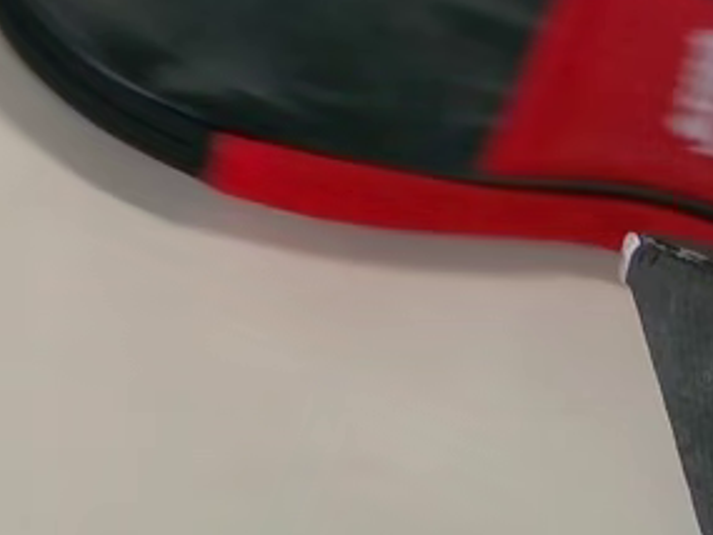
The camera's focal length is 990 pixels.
Is the camera more than 20 in away from the spot at pixel (176,23)? (Y/N)

N.

What's the z-distance of the spot at pixel (133,31) from the camera? (in inches) No need to be exact.

9

I want to know how far the spot at pixel (461,136) is from the camera. (in inches) No need to be exact.

9

Need depth of the spot at pixel (481,3) from the camera. (in inches) No need to be exact.

10

For the log: distance between the spot at pixel (481,38) and the spot at pixel (133,31)? (in inches) No need to be exact.

3

